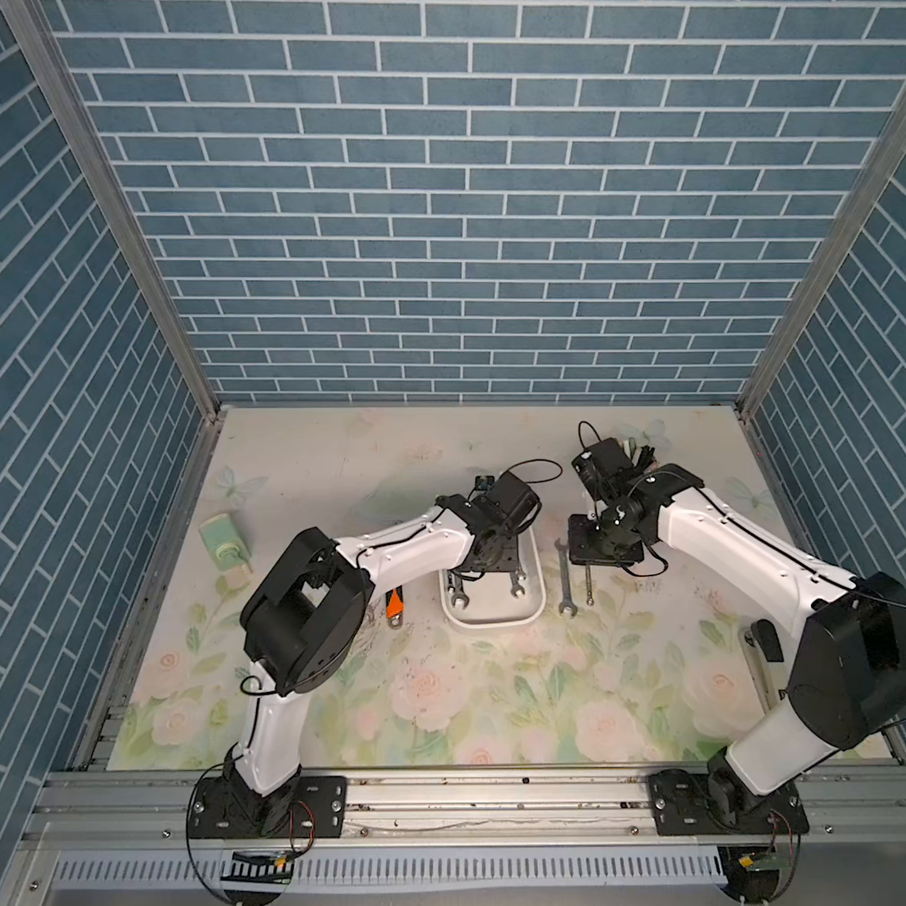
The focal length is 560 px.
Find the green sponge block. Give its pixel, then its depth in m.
(224, 543), 0.935 m
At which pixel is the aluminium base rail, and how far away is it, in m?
(581, 811), 0.763 m
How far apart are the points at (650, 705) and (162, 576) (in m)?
0.842
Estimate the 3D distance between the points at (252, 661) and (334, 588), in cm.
13.4
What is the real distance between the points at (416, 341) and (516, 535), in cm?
48.3
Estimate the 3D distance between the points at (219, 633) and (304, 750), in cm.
24.0
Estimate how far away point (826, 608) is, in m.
0.462
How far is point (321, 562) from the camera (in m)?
0.553
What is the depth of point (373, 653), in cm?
89.1
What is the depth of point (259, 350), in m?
1.158
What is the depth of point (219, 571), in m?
0.971
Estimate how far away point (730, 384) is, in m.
1.244
